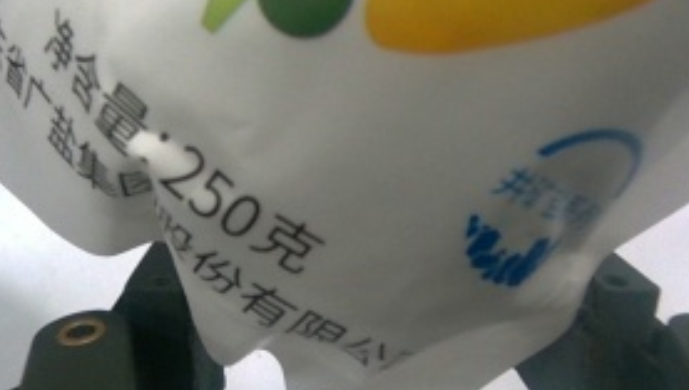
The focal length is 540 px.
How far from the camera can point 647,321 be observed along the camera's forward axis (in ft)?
0.243

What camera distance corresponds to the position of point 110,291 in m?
0.173

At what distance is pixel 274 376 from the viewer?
0.483 ft

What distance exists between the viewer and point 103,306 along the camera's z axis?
16.8 centimetres

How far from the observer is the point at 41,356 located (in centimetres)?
6.2

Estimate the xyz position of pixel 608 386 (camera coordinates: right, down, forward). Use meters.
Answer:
(0.036, 0.027, 0.076)

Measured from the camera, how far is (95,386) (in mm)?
58

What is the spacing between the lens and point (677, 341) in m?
0.068

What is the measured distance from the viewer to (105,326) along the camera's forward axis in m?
0.068

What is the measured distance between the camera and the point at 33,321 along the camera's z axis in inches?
6.49
